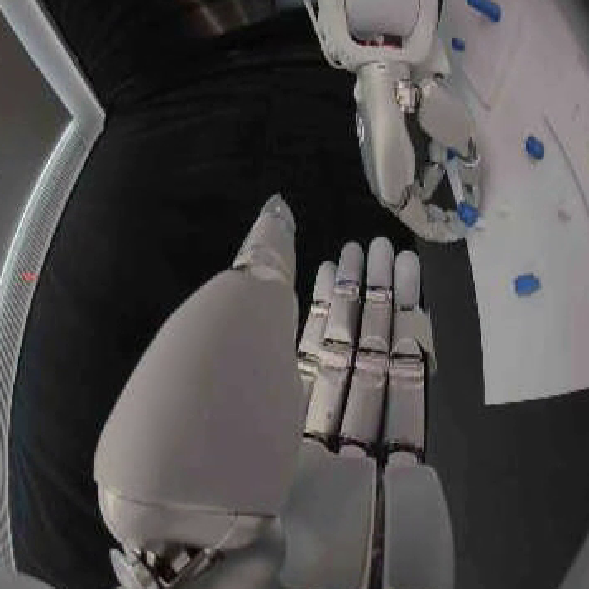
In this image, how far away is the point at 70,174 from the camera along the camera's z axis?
0.83m

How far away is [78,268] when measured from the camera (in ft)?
2.33

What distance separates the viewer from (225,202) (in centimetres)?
78.0

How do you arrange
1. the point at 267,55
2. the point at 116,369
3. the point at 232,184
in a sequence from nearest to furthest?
1. the point at 116,369
2. the point at 232,184
3. the point at 267,55

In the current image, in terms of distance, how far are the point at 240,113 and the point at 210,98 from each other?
0.861 feet

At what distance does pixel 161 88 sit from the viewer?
1073 mm

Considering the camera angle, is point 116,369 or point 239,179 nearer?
point 116,369

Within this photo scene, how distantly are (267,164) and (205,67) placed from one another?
0.88 meters

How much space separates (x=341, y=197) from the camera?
2.513ft

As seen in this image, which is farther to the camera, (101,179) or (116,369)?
(101,179)

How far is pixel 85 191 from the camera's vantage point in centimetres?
86.4

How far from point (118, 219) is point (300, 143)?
0.85m

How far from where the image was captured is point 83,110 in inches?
33.89

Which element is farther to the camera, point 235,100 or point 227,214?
point 235,100

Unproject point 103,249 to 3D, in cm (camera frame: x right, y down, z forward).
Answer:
(-82.1, -16.9, 73.8)

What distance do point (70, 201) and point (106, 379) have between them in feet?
3.28

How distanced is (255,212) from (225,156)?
0.30 metres

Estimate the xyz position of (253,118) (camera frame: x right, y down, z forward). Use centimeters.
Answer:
(-16.9, -67.0, 93.2)

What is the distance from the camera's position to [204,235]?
2.425 feet

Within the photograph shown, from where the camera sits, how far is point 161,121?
0.98 meters

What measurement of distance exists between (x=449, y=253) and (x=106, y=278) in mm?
1065

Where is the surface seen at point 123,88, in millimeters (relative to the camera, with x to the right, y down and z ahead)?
(-1104, -1160, 985)

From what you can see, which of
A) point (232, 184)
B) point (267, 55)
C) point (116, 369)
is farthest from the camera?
point (267, 55)
